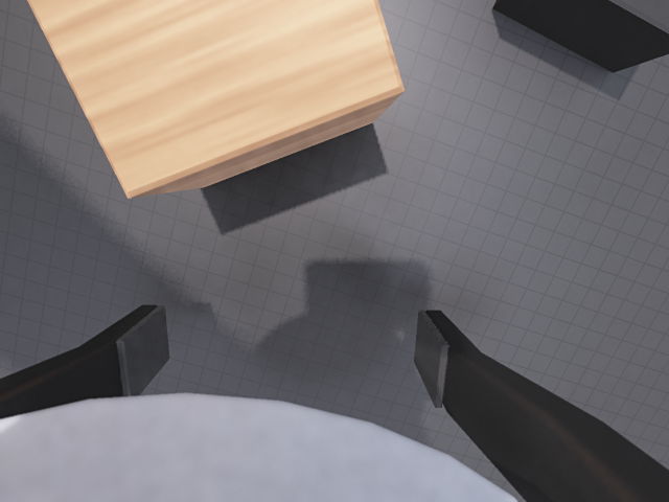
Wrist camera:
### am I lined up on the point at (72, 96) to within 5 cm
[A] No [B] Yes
A

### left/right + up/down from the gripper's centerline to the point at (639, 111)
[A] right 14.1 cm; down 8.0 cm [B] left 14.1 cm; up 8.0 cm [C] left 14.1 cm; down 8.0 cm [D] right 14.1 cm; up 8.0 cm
D

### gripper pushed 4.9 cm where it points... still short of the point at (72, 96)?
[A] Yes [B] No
B

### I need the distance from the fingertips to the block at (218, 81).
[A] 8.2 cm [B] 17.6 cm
A

